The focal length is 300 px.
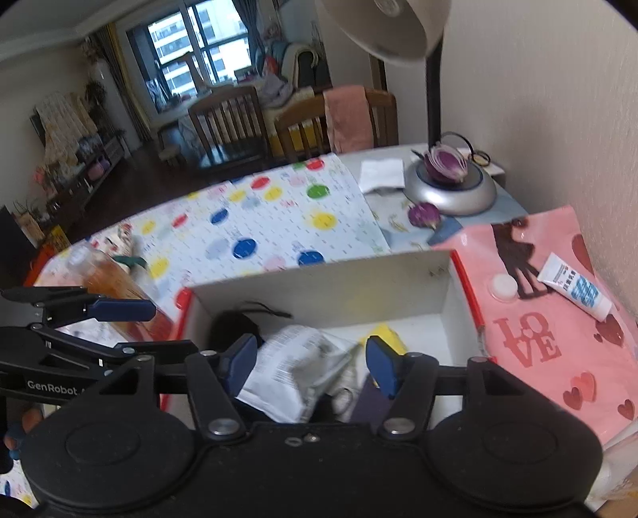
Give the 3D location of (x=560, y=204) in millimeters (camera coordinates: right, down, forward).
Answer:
(408, -110, 354)

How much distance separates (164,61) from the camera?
3303 mm

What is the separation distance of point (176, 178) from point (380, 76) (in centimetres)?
198.9

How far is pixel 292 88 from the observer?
1.582 m

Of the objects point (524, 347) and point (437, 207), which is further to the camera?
point (437, 207)

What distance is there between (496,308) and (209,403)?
327mm

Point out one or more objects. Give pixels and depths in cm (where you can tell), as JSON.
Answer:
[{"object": "pink LOVE bag", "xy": [558, 318], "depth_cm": 26.3}, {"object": "small tube", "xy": [574, 291]}, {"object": "desk lamp", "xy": [446, 187], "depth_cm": 42.6}, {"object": "orange bottle", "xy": [115, 279], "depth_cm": 28.9}]

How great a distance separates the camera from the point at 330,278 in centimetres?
28.1

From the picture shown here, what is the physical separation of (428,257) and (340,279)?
0.281 feet

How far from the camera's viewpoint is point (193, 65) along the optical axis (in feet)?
11.029

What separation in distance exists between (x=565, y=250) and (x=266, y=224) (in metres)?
0.473

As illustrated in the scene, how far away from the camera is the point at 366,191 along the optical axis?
49.3 centimetres

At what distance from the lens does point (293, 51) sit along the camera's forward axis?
1643mm

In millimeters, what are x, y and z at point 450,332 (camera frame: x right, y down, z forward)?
(144, 64, 284)

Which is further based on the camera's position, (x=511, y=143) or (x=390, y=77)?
(x=390, y=77)

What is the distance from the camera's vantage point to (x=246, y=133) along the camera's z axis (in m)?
1.664

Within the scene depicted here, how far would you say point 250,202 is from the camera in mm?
556

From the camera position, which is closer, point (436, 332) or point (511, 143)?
point (436, 332)
